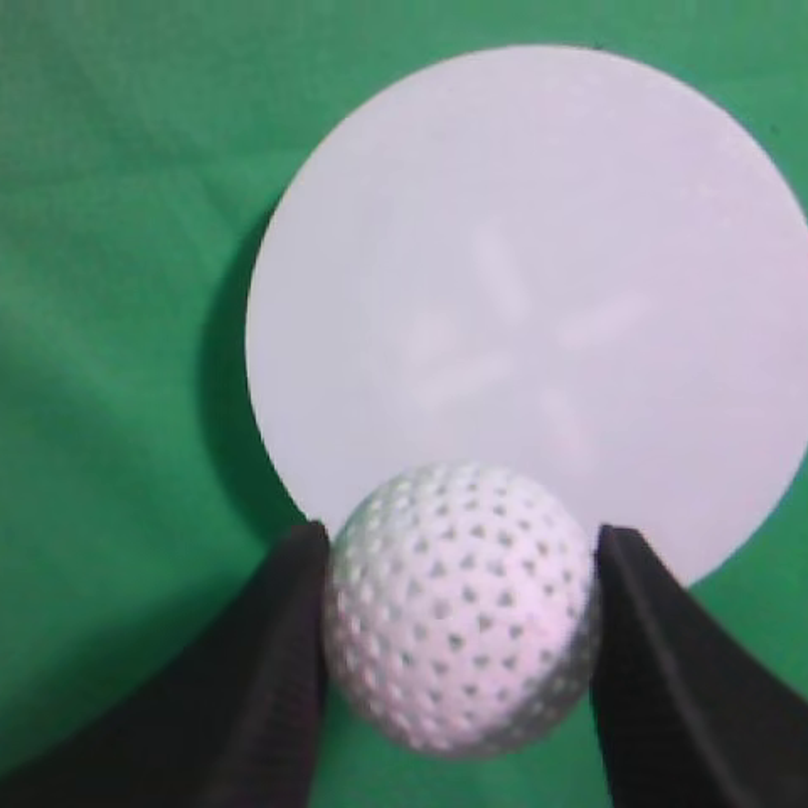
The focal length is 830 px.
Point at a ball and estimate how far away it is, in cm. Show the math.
Pixel: (462, 611)
Endpoints: (461, 465), (461, 756)
Apparent size = 756 − 465 = 291 px
Physical size ≈ 3.6 cm
Distance = focal length × physical size / apparent size = 830 × 3.6 / 291 = 10.3 cm
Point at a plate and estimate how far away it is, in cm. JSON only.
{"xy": [590, 217], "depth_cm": 17.2}
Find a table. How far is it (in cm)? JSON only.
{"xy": [51, 339], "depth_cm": 20.7}
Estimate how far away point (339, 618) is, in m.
0.105
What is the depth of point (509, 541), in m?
0.104
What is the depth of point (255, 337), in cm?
18.0
